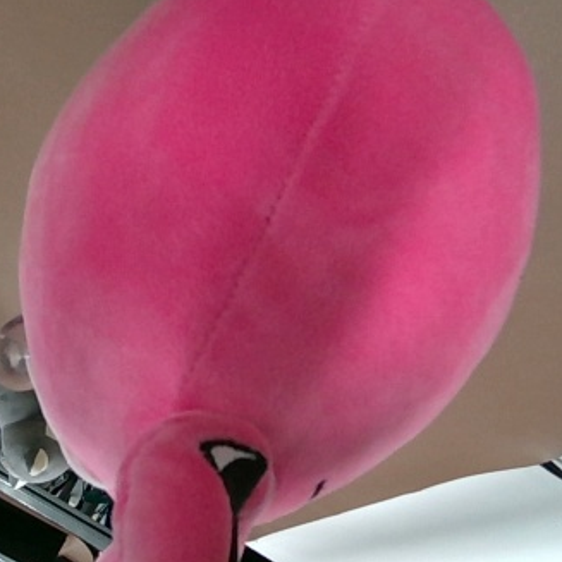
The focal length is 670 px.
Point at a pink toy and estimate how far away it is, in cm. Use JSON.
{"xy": [282, 198], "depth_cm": 17.0}
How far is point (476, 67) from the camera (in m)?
0.187
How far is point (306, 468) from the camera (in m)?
0.169
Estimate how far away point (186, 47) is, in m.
0.179
